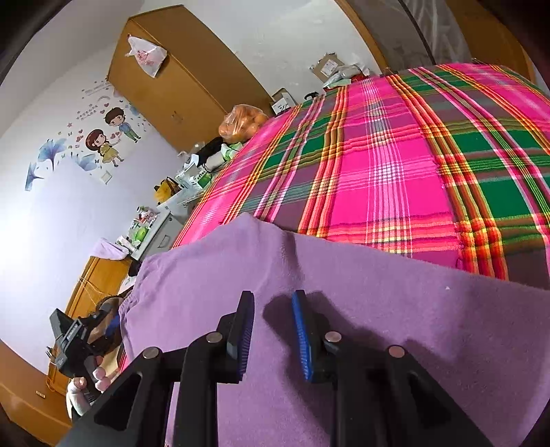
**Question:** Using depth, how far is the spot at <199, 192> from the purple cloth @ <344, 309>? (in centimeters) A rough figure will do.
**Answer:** 106

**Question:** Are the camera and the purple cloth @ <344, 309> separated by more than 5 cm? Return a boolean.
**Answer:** True

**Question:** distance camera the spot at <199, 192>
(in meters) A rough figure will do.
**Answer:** 1.03

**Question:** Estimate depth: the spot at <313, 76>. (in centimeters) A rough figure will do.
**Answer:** 120

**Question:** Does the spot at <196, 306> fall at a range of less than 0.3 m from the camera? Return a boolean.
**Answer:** True

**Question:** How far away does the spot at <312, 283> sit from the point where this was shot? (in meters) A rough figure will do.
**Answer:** 0.13

